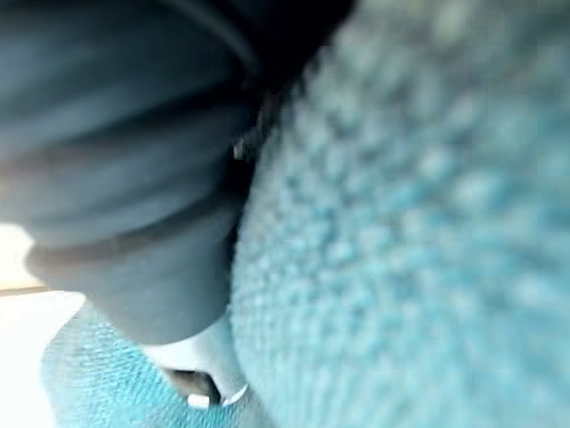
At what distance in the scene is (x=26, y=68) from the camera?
0.051 meters

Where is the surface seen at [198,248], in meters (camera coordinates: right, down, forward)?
(-0.025, 0.010, 0.085)

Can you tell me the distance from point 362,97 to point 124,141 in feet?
0.161

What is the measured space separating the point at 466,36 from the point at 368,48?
0.035m

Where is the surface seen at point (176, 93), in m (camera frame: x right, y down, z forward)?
(-0.023, -0.026, 0.067)

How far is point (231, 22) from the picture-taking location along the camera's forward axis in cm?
5.2

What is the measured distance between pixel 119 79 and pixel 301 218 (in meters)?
0.044

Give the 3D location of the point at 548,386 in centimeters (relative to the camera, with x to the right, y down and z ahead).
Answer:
(3.1, 2.0, 3.6)

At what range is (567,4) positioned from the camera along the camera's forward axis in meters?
0.044

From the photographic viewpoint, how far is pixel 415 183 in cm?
7.1

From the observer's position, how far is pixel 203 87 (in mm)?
68

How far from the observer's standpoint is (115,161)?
6.6cm

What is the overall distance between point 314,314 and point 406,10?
55mm

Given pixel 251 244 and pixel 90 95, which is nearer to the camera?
pixel 90 95

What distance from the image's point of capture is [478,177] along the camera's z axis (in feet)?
0.240

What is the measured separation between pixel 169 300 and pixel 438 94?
0.303ft

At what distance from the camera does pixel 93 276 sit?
0.260 ft

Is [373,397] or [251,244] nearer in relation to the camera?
[373,397]

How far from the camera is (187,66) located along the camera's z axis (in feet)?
0.204

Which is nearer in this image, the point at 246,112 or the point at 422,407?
the point at 422,407

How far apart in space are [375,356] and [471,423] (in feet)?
0.052
